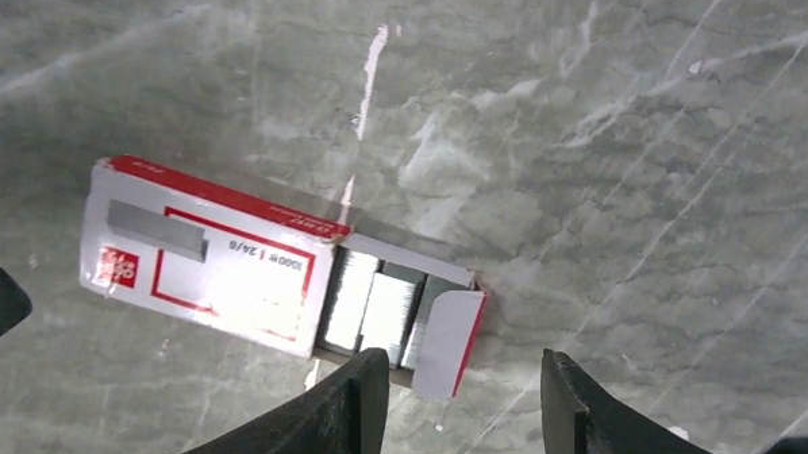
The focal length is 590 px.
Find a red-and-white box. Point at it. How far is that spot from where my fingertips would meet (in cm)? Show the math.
Where the fingertips would meet: at (463, 367), depth ≈ 14.9 cm
Red-and-white box: at (203, 254), depth ≈ 16.1 cm
Forward = object depth - fingertip depth = 16.1 - 14.9 = 1.2 cm
Right of the fingertips ≈ -7.2 cm
Down from the fingertips ≈ -2.9 cm
Straight-line distance = sqrt(forward^2 + right^2 + down^2) = sqrt(1.2^2 + (-7.2)^2 + (-2.9)^2) = 7.9 cm
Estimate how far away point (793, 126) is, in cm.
15.9
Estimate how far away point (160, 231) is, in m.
0.160
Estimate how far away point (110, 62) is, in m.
0.163
